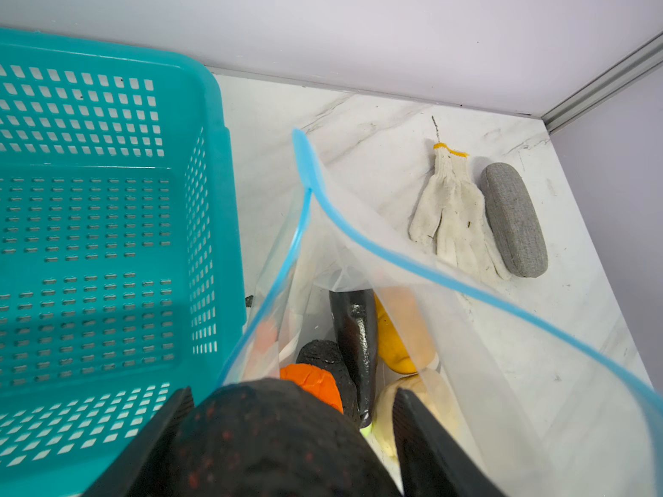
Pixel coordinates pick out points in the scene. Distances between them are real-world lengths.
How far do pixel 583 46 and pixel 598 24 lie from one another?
3.6 centimetres

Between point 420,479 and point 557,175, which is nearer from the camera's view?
point 420,479

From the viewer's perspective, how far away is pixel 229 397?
0.233 feet

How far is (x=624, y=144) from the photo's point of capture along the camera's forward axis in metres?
0.567

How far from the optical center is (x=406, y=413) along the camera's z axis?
88 millimetres

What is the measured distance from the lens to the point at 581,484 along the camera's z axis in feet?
1.277

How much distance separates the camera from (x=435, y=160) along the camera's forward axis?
0.442m

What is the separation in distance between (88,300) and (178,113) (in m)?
0.172

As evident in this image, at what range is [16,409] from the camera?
0.180m

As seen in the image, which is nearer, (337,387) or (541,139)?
(337,387)

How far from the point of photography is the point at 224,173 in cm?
20.0

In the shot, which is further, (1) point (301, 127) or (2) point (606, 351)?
(2) point (606, 351)

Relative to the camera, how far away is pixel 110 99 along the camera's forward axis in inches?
8.30

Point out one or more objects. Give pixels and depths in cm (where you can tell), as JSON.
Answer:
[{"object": "grey case", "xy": [513, 219], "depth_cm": 43.1}, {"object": "white work glove", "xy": [451, 214], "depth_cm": 41.2}, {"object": "dark eggplant", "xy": [356, 338], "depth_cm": 27.0}, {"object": "zip-top bag", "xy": [446, 303]}, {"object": "cream ball", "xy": [424, 400]}]

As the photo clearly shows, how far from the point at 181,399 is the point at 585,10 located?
62.1 cm

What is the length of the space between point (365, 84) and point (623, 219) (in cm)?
50.1

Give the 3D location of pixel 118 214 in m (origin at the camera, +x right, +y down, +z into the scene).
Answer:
(-0.205, -0.030, 0.252)

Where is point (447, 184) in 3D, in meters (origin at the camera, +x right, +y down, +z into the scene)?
(0.158, -0.085, 0.427)
